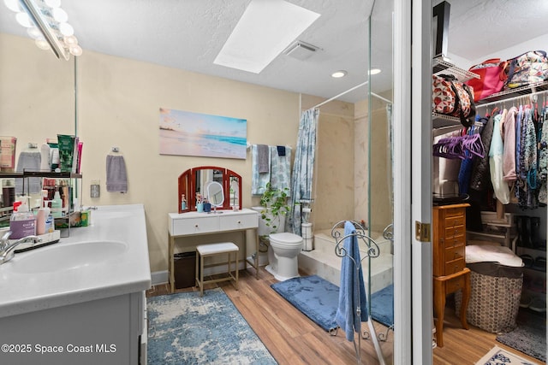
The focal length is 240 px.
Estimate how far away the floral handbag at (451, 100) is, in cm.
155.0
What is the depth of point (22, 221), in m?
1.043
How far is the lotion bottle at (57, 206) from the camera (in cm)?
130.4
